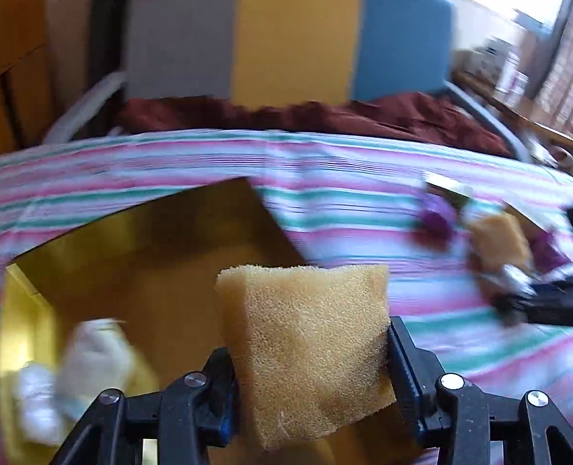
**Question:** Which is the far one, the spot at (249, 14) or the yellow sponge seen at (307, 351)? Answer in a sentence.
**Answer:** Comparing how far the spot at (249, 14) and the yellow sponge seen at (307, 351) are from the camera, the farther is the spot at (249, 14).

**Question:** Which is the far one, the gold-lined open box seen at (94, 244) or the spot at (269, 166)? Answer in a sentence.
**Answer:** Comparing how far the gold-lined open box seen at (94, 244) and the spot at (269, 166) are from the camera, the farther is the spot at (269, 166).

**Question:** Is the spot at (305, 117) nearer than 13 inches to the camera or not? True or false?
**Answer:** false

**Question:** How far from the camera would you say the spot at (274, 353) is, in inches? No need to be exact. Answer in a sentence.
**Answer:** From the lens, the spot at (274, 353) is about 3 inches away.

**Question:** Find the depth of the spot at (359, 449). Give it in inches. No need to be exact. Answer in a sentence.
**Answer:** The distance from the camera to the spot at (359, 449) is 7 inches.

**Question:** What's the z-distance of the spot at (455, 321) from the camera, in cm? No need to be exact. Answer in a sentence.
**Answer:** The spot at (455, 321) sits 25 centimetres from the camera.

